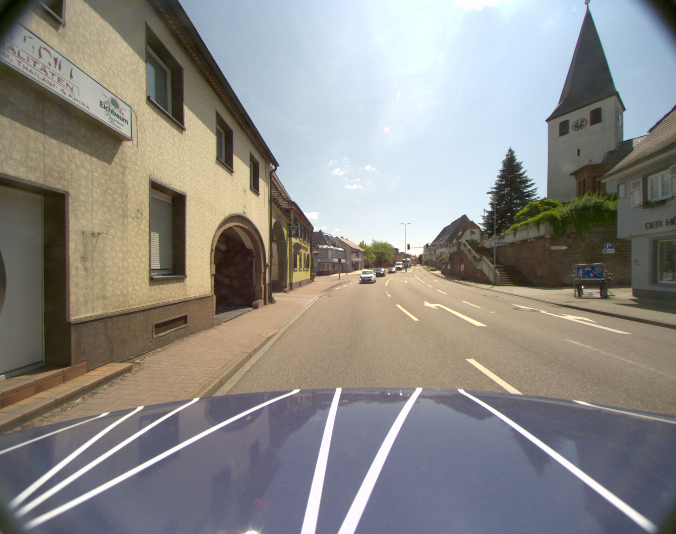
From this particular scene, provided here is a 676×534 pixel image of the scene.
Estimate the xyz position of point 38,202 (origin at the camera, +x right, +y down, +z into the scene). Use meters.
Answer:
(-3.27, -0.73, 2.58)

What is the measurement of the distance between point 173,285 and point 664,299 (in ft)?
55.5

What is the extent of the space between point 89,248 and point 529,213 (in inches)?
1331

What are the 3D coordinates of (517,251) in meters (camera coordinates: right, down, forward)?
(17.50, -1.81, 23.37)

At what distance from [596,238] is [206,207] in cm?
2428

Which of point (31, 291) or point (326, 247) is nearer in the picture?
point (31, 291)

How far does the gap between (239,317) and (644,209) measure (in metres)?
16.7

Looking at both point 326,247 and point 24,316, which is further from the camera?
point 326,247

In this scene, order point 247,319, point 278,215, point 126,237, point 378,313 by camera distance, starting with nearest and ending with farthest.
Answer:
point 126,237
point 247,319
point 378,313
point 278,215

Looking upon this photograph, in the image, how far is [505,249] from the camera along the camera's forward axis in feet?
85.8

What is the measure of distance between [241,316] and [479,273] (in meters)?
26.3

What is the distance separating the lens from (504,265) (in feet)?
85.3

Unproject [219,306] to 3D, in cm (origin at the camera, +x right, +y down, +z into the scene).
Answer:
(-488, 149, 968)

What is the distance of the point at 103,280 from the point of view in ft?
10.8

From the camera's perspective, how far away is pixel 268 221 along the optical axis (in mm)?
10271

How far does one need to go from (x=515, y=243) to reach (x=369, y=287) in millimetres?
15098

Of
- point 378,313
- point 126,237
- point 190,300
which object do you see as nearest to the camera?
point 126,237

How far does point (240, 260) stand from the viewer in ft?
31.8

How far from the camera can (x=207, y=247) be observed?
5.78 metres

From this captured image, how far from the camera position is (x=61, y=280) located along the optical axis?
2.80 m

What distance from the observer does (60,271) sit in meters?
2.79

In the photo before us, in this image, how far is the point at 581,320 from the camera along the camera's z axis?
7.91 meters
